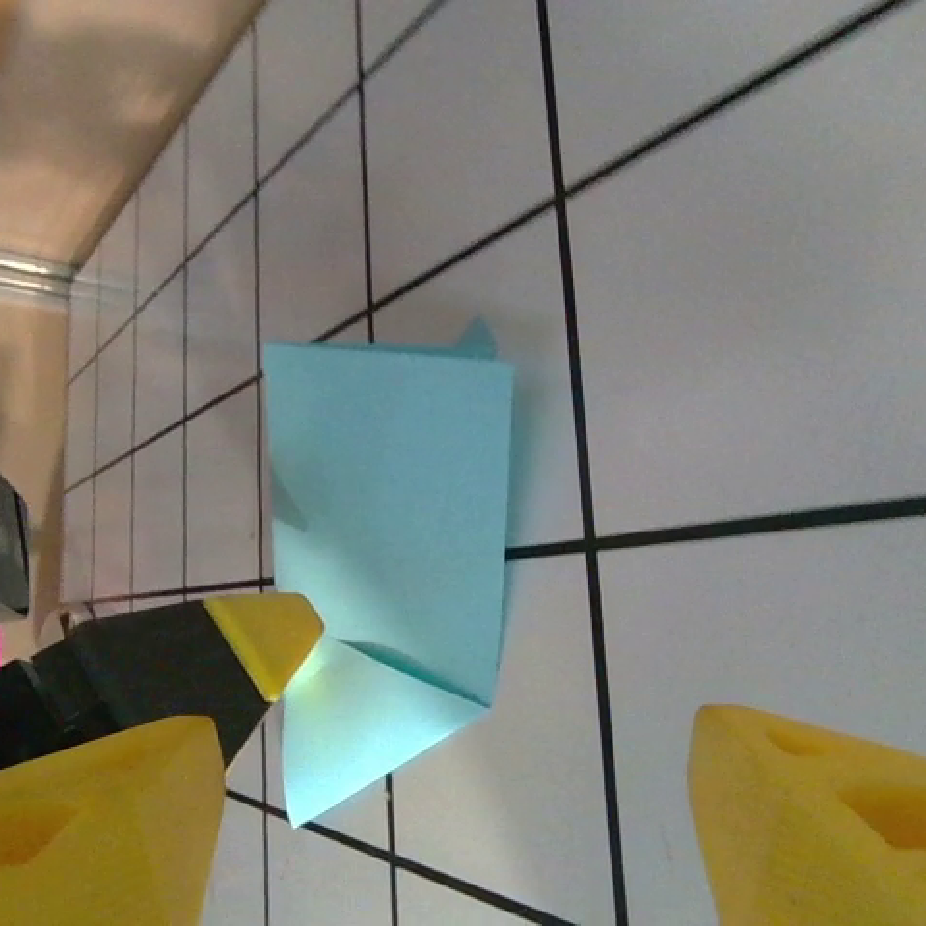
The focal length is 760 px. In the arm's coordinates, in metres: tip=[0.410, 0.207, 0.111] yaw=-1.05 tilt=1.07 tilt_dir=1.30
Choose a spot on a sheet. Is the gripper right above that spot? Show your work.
Sheet: pixel (398, 481)
Where the gripper would land: (833, 698)
Error right in the image ≈ -0.121 m
Error up in the image ≈ 0.062 m
Image right, in the arm's axes = (cos(yaw), sin(yaw)) = (cos(-1.05), sin(-1.05)) = (0.498, -0.867)
Image up, in the arm's axes = (-sin(yaw), cos(yaw)) = (0.867, 0.498)
Move = error right * image right + error up * image up = -0.121 * (0.498, -0.867) + 0.062 * (0.867, 0.498) = (-0.007, 0.136) m
Goal = tip + move = (0.410, 0.207) + (-0.007, 0.136) = (0.403, 0.343) m
Distance to move = sqrt((-0.007)^2 + 0.136^2) = 0.136 m
Lined up (within 0.02 m)? 0.136 >= 0.02, so no
